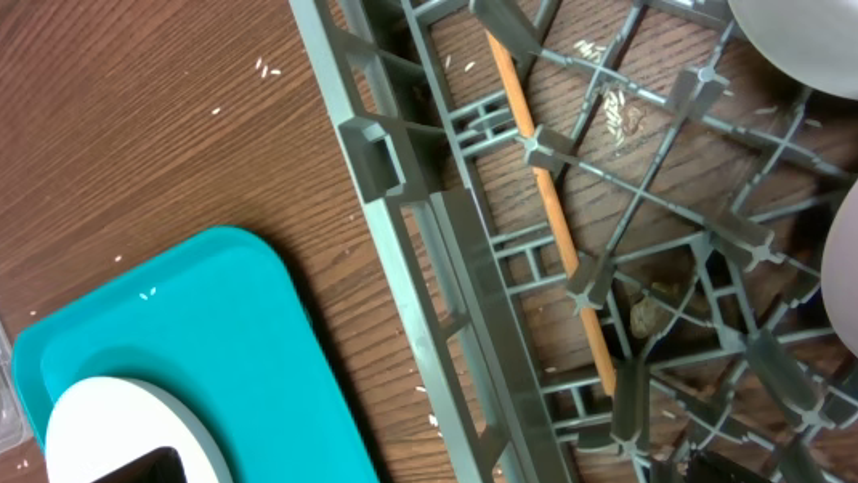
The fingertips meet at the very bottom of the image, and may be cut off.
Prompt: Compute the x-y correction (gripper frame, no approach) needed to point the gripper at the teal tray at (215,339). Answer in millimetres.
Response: You'd move 151 mm left and 110 mm down.

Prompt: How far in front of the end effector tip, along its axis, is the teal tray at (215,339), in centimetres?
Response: It's 23.6 cm.

